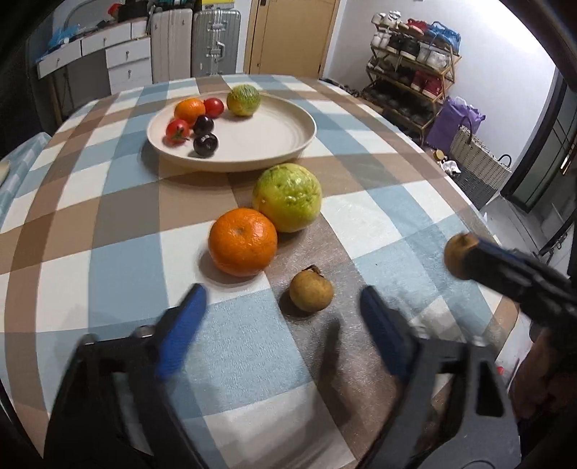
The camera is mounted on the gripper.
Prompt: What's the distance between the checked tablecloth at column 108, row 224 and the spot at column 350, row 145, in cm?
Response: 29.6

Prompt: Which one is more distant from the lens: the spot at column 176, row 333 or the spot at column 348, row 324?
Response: spot at column 348, row 324

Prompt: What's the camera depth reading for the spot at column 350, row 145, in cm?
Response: 28.1

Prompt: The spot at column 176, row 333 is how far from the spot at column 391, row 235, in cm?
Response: 18.3

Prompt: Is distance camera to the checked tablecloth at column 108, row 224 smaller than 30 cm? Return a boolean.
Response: true

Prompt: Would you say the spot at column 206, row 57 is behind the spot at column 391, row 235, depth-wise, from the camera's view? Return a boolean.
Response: true

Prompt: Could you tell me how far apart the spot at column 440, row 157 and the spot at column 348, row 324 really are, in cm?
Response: 79.4

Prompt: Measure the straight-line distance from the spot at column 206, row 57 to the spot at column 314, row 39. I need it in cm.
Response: 129.9

